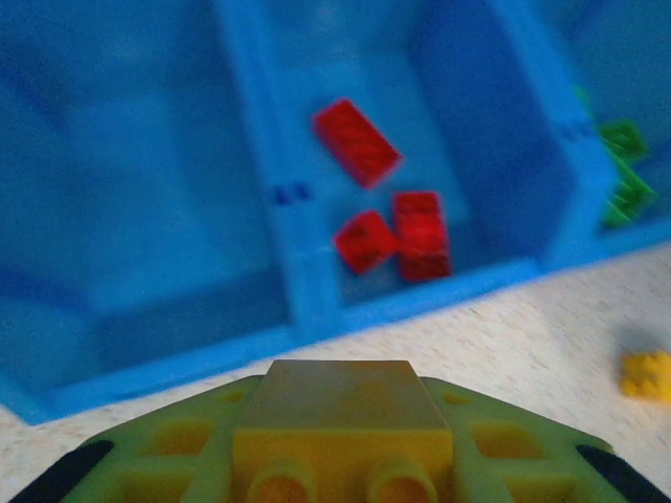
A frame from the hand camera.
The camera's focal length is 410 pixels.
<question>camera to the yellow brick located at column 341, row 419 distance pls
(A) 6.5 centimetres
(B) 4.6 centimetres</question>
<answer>A</answer>
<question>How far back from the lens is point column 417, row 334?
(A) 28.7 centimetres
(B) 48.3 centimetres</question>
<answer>A</answer>
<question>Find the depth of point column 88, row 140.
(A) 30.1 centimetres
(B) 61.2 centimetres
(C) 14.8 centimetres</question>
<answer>A</answer>
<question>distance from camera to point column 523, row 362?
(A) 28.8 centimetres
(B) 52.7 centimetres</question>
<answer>A</answer>
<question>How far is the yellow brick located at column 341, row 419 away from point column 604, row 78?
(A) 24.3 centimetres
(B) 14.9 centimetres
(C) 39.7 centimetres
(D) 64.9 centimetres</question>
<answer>C</answer>
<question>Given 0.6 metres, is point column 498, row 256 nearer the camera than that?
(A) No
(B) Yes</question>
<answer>B</answer>
